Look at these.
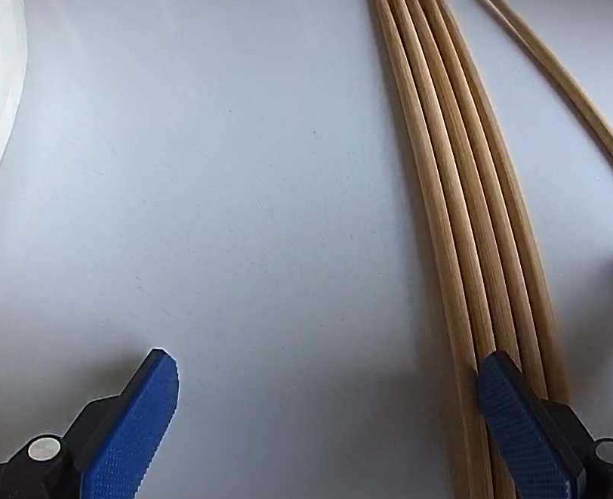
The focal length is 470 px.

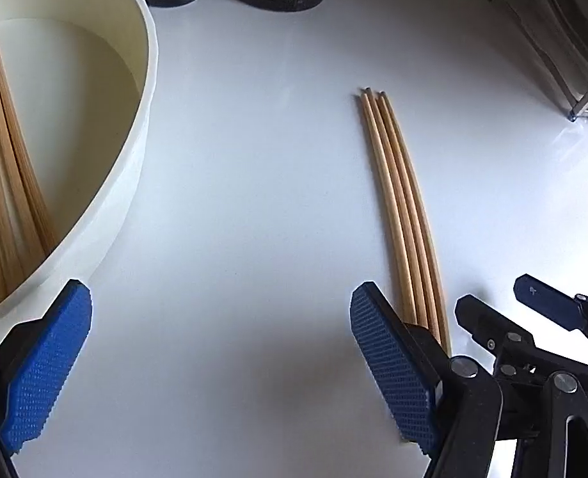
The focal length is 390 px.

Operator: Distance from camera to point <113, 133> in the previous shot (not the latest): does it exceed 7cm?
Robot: yes
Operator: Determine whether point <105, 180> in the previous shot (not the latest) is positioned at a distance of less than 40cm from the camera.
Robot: yes
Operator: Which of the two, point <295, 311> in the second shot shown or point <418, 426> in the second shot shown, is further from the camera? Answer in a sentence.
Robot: It's point <295, 311> in the second shot shown.
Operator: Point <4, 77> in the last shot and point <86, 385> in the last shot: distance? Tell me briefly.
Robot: Straight line: 20.7cm.
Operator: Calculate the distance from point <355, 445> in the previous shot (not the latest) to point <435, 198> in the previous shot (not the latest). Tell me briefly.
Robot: About 7.8cm.
